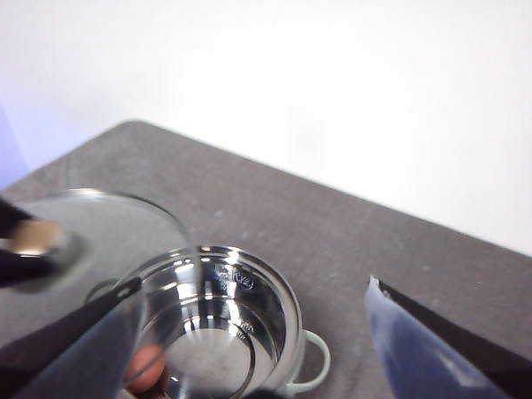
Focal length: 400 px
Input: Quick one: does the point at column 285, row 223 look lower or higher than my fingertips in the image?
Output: Higher.
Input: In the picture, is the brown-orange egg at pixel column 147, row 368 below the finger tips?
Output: Yes.
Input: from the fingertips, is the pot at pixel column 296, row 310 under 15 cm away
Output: No.
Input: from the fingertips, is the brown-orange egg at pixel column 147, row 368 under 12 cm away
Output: Yes.
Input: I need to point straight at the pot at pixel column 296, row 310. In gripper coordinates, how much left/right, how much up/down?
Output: Right by 4.9 cm, down by 20.9 cm.
